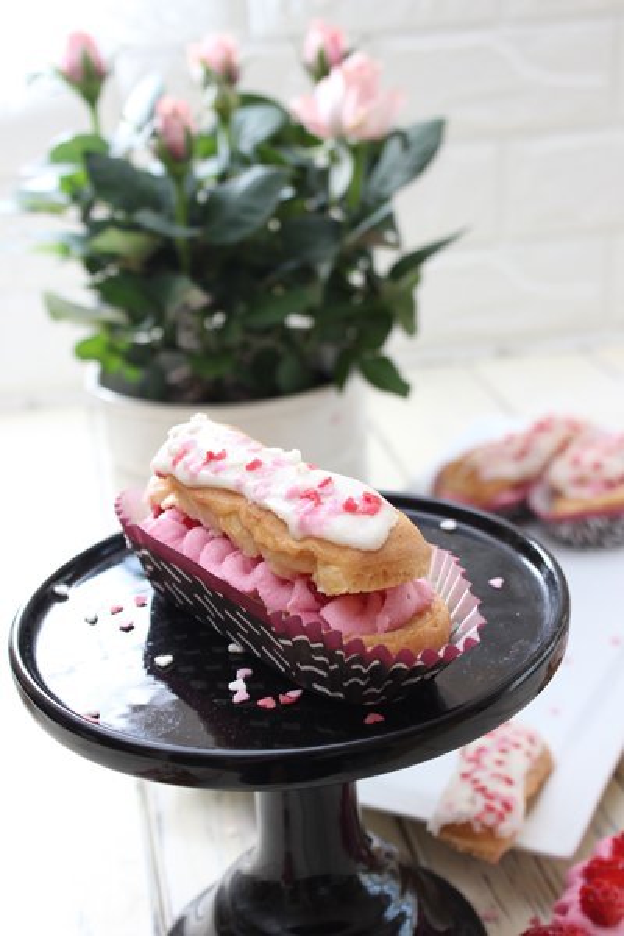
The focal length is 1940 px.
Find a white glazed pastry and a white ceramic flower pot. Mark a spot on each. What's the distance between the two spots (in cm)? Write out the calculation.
White glazed pastry: at (298, 534), depth ≈ 64.8 cm
White ceramic flower pot: at (259, 418), depth ≈ 100.1 cm
Offset in the image plane ≈ 5.3 cm
Depth offset = 100.1 - 64.8 = 35.3 cm
Straight-line distance = √(offset in the image plane² + depth offset²) = √(5.3² + 35.3²) = 35.7 cm
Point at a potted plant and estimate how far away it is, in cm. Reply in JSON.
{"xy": [239, 241], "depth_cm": 97.6}
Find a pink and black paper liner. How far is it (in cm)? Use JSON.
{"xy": [298, 638], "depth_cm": 63.6}
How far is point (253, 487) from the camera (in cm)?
67.1
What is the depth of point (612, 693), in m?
0.88
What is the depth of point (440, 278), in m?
1.37
